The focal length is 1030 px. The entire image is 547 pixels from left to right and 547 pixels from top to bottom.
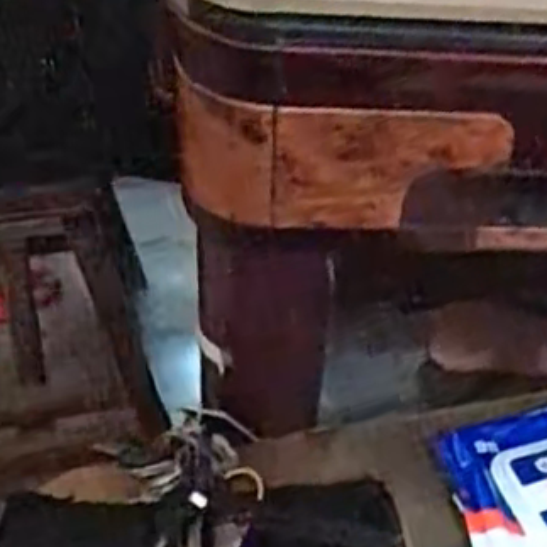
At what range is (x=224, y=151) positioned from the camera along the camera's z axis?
0.441m

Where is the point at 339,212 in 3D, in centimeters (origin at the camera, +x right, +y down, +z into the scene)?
(3.0, -2.7, 46.0)

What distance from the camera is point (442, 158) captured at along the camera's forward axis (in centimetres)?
43.7

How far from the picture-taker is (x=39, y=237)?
3.897 ft

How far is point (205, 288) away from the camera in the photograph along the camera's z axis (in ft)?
1.690

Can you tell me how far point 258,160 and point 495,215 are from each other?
0.112 m

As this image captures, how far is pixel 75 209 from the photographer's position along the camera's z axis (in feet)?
3.780

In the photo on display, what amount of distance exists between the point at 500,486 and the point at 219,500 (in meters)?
0.141

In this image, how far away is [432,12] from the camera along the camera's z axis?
401 millimetres

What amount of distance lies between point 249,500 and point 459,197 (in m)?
0.178

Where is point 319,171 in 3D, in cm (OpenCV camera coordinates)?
(2.0, -4.4, 44.5)

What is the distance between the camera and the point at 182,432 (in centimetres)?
53.7

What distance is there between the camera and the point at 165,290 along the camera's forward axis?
1.277m

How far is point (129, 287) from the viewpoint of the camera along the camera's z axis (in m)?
1.271

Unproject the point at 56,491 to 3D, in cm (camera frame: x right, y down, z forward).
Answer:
(-10.9, 11.0, 54.6)
